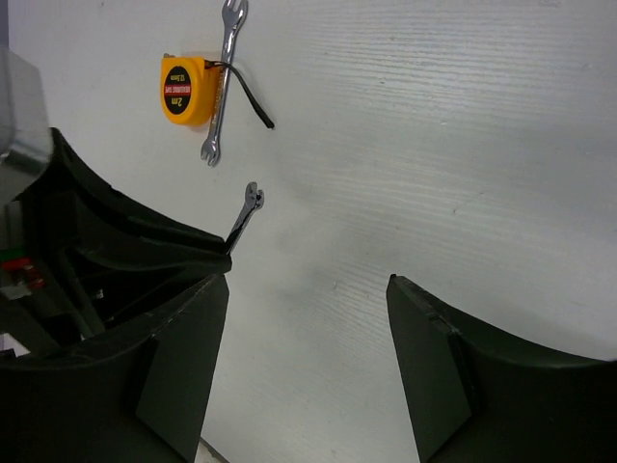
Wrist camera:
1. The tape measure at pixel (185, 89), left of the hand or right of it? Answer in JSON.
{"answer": "left"}
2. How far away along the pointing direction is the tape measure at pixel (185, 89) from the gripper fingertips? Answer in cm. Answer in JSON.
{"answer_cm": 21.0}
